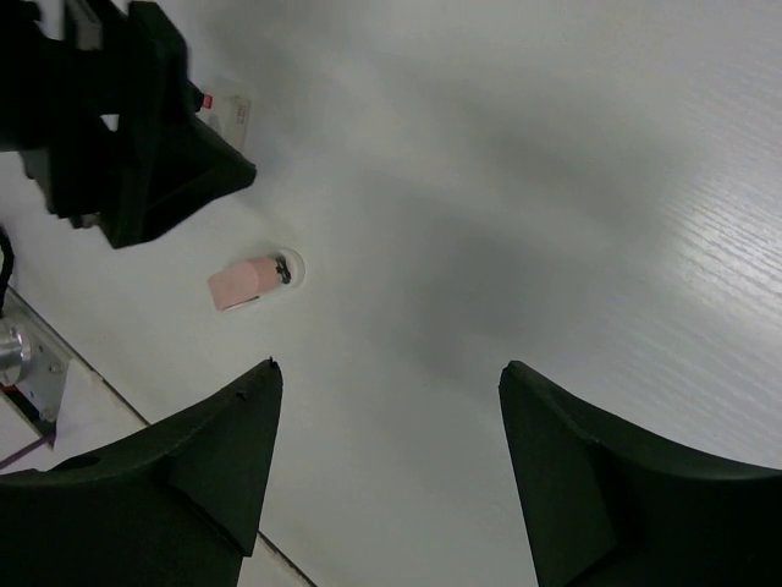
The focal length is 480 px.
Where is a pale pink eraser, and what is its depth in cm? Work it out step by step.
Location: (251, 278)
Opposite edges: (238, 263), (251, 298)
Apparent span = √((251 − 238)² + (298 − 263)²) = 37 px
Actual span ≈ 2.3 cm
Depth = focal length × actual span / apparent span = 480 × 2.3 / 37 = 29.8 cm
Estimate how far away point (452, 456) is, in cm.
29.2
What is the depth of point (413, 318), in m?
0.287
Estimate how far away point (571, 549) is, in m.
0.091
